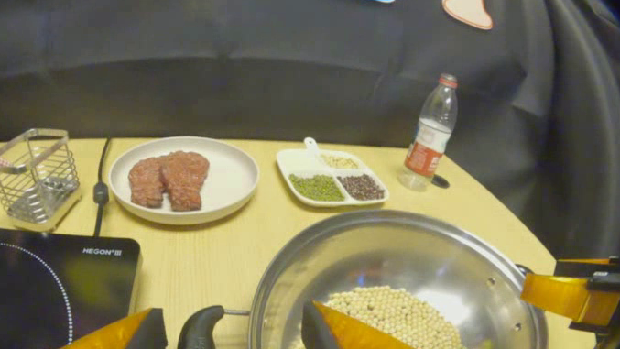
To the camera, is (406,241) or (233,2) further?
(233,2)

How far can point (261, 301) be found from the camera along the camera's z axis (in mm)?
167

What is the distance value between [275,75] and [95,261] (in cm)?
44.8

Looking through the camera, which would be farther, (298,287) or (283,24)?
(283,24)

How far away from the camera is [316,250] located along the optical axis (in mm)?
239

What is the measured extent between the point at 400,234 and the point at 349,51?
0.409 metres

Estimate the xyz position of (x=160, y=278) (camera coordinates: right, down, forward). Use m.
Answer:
(-0.142, 0.118, 0.245)

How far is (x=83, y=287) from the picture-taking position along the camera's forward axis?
6.11 inches

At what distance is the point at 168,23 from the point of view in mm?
391

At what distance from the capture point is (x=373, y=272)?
0.914 ft

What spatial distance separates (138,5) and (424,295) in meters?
0.616

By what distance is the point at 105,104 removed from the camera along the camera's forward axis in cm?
41.8

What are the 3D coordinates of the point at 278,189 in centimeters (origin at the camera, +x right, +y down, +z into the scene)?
(-4.6, 2.5, 43.2)

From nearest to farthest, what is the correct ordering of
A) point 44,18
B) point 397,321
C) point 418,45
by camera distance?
point 397,321 < point 44,18 < point 418,45

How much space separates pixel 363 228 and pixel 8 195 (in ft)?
1.332

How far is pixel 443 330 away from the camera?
23.1 cm

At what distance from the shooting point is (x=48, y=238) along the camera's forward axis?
0.178 meters

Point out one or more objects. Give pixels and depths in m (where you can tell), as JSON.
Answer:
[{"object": "wire basket", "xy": [37, 178]}, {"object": "steel pot", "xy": [401, 254], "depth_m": 0.290}]
